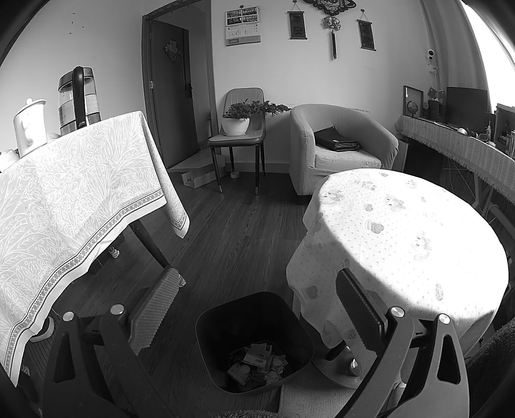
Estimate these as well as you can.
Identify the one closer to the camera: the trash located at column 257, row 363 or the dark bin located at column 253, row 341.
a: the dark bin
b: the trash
b
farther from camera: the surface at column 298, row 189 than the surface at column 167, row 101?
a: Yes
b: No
b
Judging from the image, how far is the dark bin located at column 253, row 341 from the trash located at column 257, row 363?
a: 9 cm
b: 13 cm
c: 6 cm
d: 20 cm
a
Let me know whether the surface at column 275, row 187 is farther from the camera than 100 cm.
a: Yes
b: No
a
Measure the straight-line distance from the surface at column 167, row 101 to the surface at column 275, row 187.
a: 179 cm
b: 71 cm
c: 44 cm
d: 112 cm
a
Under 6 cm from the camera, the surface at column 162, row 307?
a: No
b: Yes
a
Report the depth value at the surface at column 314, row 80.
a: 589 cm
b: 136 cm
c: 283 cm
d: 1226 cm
b
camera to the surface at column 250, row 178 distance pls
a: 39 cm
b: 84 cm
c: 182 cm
c
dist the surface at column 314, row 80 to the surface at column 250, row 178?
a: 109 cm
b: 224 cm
a
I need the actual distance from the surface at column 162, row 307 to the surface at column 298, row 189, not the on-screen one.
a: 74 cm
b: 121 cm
b
